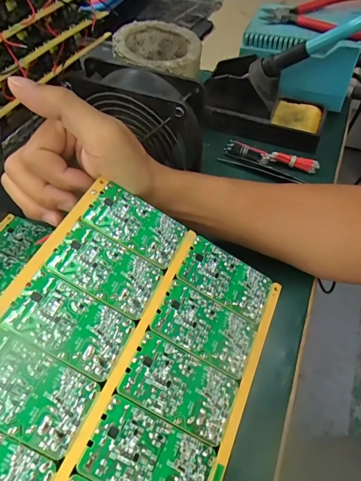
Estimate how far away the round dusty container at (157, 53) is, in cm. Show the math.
Edge pixels: (113, 34), (201, 57)
True span ≈ 10.6 cm
Span in pixels = √((201 − 113)² + (57 − 34)²) = 91 px
Focal length ≈ 350 px
Distance from the camera = focal length × true span / span in pixels = 350 × 10.6 / 91 = 40.8 cm
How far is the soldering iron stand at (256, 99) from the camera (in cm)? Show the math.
Edge pixels: (204, 99), (320, 128)
True span ≈ 14.5 cm
Span in pixels = √((320 − 204)² + (128 − 99)²) = 120 px
Distance from the camera = focal length × true span / span in pixels = 350 × 14.5 / 120 = 42.3 cm
